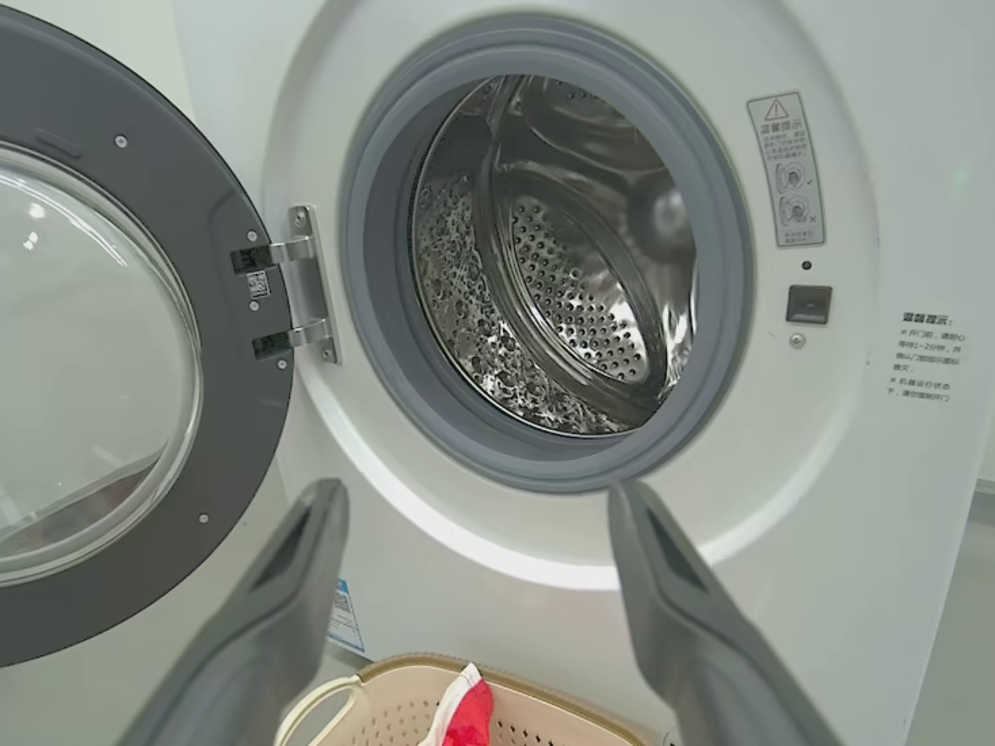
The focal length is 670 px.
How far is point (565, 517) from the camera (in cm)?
52.3
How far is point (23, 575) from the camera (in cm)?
40.5
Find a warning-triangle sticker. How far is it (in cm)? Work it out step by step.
Location: (786, 168)
Opposite edges: (772, 95), (806, 246)
Size in pixels = sqrt((806 - 772)^2 + (246 - 95)^2) = 155 px
Physical size ≈ 7.9 cm
Distance = focal length * physical size / size in pixels = 670 * 7.9 / 155 = 34.1 cm
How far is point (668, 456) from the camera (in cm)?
44.8
